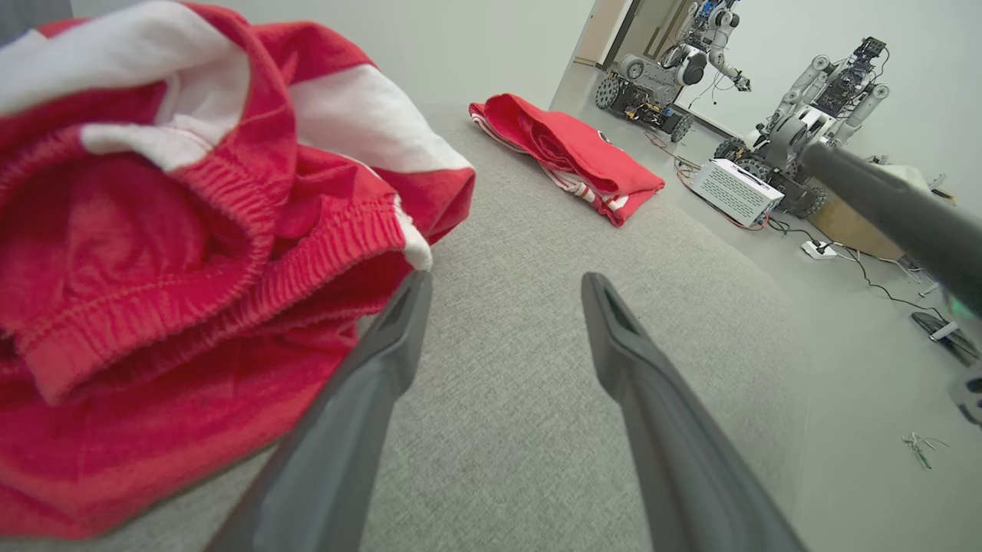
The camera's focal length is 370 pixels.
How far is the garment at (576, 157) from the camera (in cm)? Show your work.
True size ~ 18.3 cm
Edge pixels: (494, 96), (640, 204)
Size in pixels = sqrt((640 - 494)**2 + (204 - 96)**2) = 182 px
Distance = focal length * true size / size in pixels = 370 * 18.3 / 182 = 37.2 cm
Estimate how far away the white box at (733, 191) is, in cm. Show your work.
True size ~ 33.9 cm
Edge pixels: (700, 170), (767, 212)
Size in pixels = sqrt((767 - 700)**2 + (212 - 170)**2) = 79 px
Distance = focal length * true size / size in pixels = 370 * 33.9 / 79 = 158.8 cm
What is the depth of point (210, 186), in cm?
8.9
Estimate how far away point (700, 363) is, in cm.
24.3
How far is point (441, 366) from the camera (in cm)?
16.1
